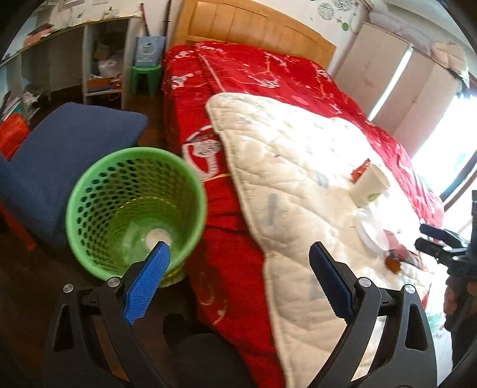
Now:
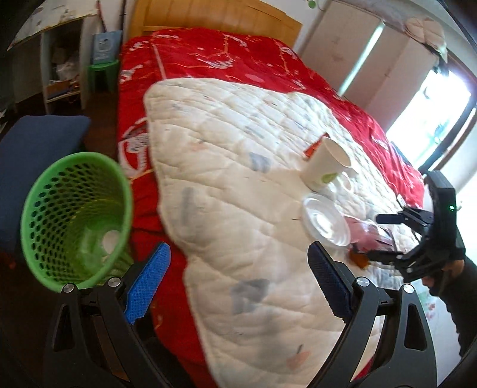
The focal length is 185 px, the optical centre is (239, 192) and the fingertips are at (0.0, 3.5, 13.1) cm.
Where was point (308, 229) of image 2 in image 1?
[361, 236]
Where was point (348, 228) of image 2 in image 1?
[386, 238]
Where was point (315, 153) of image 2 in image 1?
[362, 175]
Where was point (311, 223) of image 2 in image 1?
[365, 232]
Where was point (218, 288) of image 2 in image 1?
[298, 278]
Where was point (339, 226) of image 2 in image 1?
[380, 236]
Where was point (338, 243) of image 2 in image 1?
[384, 250]
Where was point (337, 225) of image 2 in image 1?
[378, 235]
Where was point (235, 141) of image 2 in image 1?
[303, 159]
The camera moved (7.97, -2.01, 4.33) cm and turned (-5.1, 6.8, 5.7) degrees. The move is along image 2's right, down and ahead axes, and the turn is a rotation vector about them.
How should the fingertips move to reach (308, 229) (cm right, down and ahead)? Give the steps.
Match in image 1: (361, 236)
Lens distortion: too large to triangulate
Depth by eye ~ 23.4 cm
Right of the camera ~ 9.2 cm
Down from the camera ~ 4.9 cm
Offset = (right, down, depth) - fingertips = (9.2, 4.9, 23.4) - (0.0, 3.5, 13.1) = (9.2, 1.4, 10.3) cm
Would the fingertips close on that exact spot? no
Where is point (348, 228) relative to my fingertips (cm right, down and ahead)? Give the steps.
Match in image 1: (386, 238)
Lens distortion: too large to triangulate
Depth by eye ~ 24.8 cm
Right of the camera ~ 17.0 cm
Down from the camera ~ 5.5 cm
Offset = (right, down, depth) - fingertips = (17.0, 5.5, 24.8) - (0.0, 3.5, 13.1) = (17.0, 2.0, 11.7) cm
Would the fingertips close on that exact spot? no
